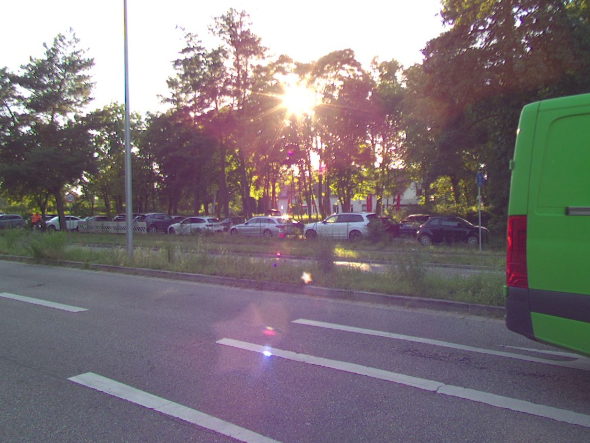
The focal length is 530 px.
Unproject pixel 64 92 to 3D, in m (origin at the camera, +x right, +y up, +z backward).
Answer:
(-16.34, 8.92, -36.96)

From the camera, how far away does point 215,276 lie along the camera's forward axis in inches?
435

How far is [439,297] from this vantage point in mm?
8106

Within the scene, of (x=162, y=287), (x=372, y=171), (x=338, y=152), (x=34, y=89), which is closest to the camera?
(x=162, y=287)

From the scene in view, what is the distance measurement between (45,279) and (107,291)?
284 cm

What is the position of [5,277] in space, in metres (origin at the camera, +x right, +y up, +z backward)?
(-6.75, -1.27, -12.21)

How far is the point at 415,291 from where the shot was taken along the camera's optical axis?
838 cm

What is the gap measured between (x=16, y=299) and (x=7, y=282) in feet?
9.29

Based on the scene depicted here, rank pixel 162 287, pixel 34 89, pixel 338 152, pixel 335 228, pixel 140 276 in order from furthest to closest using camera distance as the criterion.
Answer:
pixel 338 152 → pixel 34 89 → pixel 335 228 → pixel 140 276 → pixel 162 287

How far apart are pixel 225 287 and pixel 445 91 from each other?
15.7 meters

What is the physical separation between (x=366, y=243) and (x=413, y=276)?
18.7 m

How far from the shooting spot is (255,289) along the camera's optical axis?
9.93m

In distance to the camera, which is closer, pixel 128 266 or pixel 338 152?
pixel 128 266

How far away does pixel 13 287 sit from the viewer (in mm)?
10783

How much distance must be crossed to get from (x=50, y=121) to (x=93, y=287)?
35043 mm

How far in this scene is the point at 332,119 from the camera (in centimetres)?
4574

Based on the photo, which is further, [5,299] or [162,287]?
[162,287]

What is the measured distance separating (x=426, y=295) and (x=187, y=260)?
21.6ft

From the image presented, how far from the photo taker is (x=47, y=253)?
1496 centimetres

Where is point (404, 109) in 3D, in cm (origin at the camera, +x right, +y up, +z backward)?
(866, 866, -4216)

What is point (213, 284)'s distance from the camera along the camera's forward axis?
421 inches

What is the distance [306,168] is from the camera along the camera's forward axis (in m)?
47.3

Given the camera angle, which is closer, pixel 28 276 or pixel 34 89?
pixel 28 276
